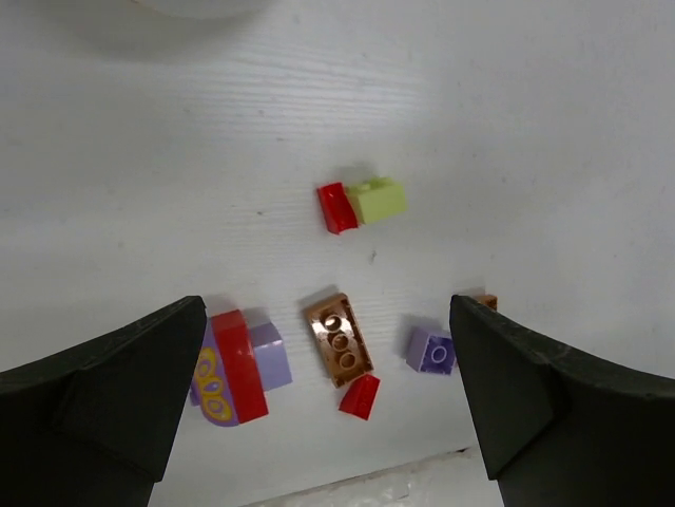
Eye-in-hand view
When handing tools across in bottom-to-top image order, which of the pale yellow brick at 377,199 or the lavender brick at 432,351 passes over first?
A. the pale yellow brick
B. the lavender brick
B
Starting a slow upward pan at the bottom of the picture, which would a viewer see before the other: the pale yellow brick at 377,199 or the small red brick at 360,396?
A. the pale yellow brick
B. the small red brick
B
